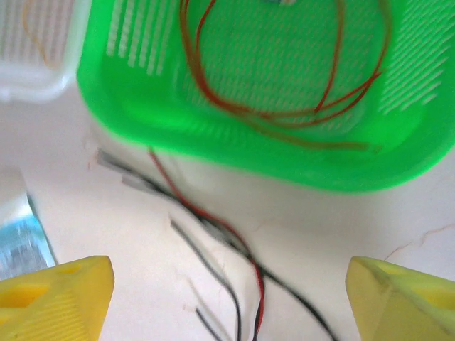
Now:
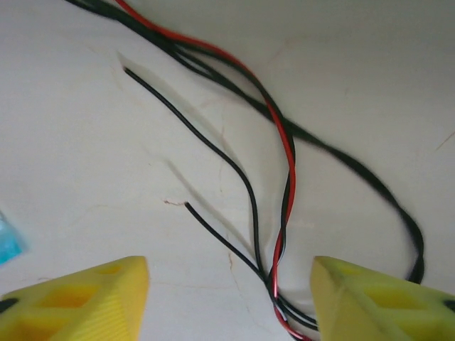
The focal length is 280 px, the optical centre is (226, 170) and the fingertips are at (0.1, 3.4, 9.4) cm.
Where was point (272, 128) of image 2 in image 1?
[253, 269]
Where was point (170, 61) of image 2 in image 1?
[198, 222]
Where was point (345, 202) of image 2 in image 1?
[296, 323]
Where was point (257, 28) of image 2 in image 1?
[246, 213]
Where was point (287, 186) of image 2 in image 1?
[259, 307]
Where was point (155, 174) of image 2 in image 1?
[179, 286]
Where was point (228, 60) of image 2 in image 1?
[229, 228]
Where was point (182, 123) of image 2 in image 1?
[200, 258]
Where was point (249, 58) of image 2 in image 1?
[242, 228]
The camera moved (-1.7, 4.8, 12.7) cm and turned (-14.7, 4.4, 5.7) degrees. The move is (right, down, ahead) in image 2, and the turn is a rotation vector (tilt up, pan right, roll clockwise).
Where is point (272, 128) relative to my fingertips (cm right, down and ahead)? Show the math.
Same point in image 1: (253, 269)
Lens distortion: small
Without the rotation = (253, 269) rotated by (14.7, -4.4, -5.7) degrees = (236, 191)
Disparity in y = 191 - 128 = 63 px
Pixels from centre = 191 - 170 = 21 px
Depth = (focal length * move down - pixels from centre * move ahead) / disparity = (280 * 4.8 - 21 * 12.7) / 63 = (1344 - 266.7) / 63 = 1077.3 / 63 = 17.1 cm
Right of the camera = (x - centre x) * depth / focal length = (272 - 226) * 17.1 / 280 = 2.8 cm
Down from the camera = (y - centre y) * depth / focal length = (128 - 170) * 17.1 / 280 = -2.6 cm
Offset = (right, down, depth) - fingertips = (2.8, -2.6, 17.1) - (0.1, 3.4, 9.4) = (2.7, -6.0, 7.7) cm
Between the fingers? no
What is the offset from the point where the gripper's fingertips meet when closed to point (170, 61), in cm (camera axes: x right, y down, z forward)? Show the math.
Same point in image 1: (198, 222)
Lens distortion: small
Without the rotation = (198, 222) rotated by (14.7, -4.4, -5.7) degrees = (178, 153)
Disparity in y = 153 - 61 = 92 px
Pixels from centre = 153 - 170 = -17 px
Depth = (focal length * move down - pixels from centre * move ahead) / disparity = (280 * 4.8 - (-17) * 12.7) / 92 = (1344 - (-215.9)) / 92 = 1559.9 / 92 = 17.0 cm
Right of the camera = (x - centre x) * depth / focal length = (170 - 226) * 17.0 / 280 = -3.4 cm
Down from the camera = (y - centre y) * depth / focal length = (61 - 170) * 17.0 / 280 = -6.6 cm
Offset = (right, down, depth) - fingertips = (-3.4, -6.6, 17.0) - (0.1, 3.4, 9.4) = (-3.5, -10.0, 7.6) cm
Between the fingers? no
